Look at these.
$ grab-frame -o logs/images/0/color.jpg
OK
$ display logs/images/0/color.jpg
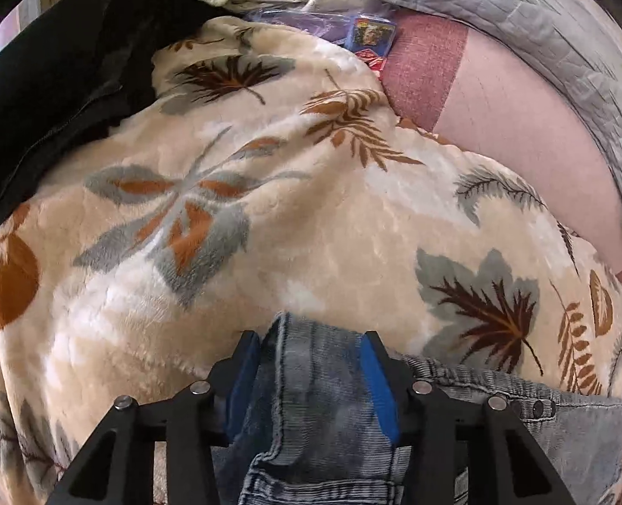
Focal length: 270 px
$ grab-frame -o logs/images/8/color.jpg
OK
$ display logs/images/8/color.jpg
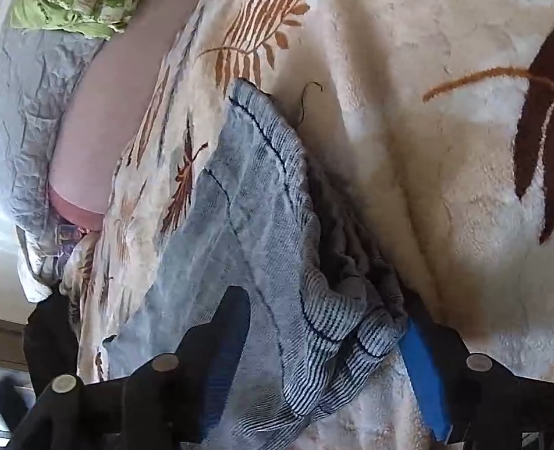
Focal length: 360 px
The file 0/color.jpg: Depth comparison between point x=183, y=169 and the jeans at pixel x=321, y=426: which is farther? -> point x=183, y=169
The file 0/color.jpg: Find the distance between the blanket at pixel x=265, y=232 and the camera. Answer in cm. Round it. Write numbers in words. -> fourteen centimetres
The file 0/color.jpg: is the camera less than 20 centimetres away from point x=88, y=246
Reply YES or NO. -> YES
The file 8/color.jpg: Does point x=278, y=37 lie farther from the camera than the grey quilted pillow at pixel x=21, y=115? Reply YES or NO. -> NO
